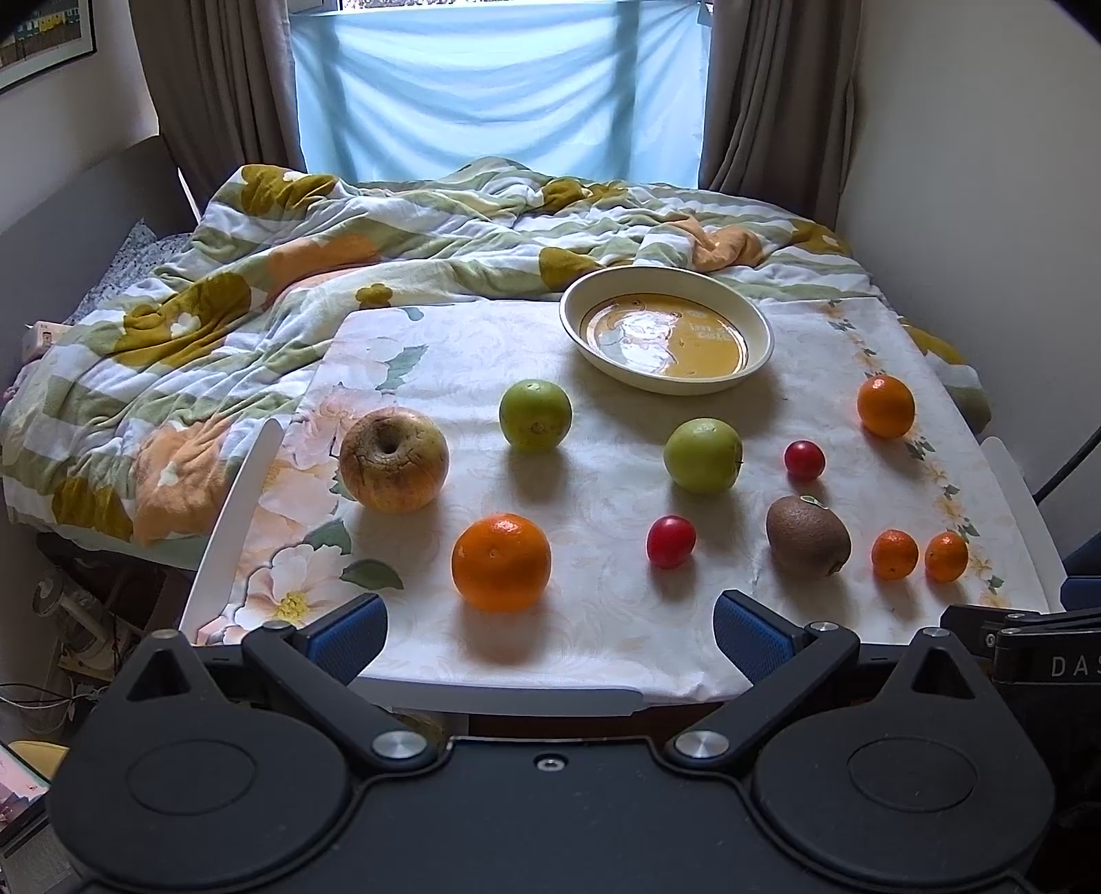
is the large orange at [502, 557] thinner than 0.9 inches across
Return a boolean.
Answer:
false
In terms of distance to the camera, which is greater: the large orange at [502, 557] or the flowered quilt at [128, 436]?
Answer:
the flowered quilt
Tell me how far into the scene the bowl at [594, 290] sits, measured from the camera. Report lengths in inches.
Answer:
18.8 inches
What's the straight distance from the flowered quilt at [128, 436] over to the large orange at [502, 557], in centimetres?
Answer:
77.7 centimetres
